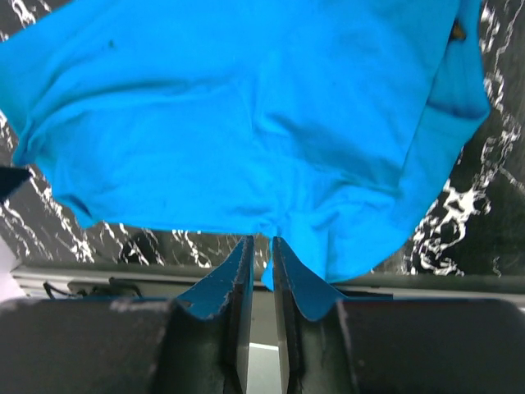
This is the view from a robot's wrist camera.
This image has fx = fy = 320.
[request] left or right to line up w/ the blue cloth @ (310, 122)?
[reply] right
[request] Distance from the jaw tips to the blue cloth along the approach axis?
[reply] 18.5 centimeters
